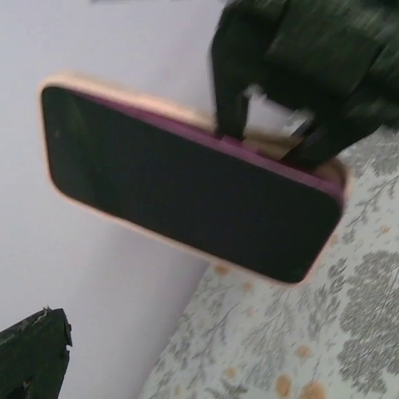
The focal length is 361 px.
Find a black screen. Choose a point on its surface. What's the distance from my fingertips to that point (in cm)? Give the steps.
Where the fingertips would meet: at (237, 329), depth ≈ 9.5 cm
Black screen: at (188, 187), depth ≈ 17.0 cm
Forward = object depth - fingertip depth = 17.0 - 9.5 = 7.5 cm
Right of the fingertips ≈ -2.2 cm
Down from the fingertips ≈ -4.0 cm
Straight-line distance = √(forward² + right² + down²) = √(7.5² + (-2.2)² + (-4.0)²) = 8.8 cm
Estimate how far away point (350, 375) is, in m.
0.371
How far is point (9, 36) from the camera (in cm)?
38.3
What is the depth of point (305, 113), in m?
0.131
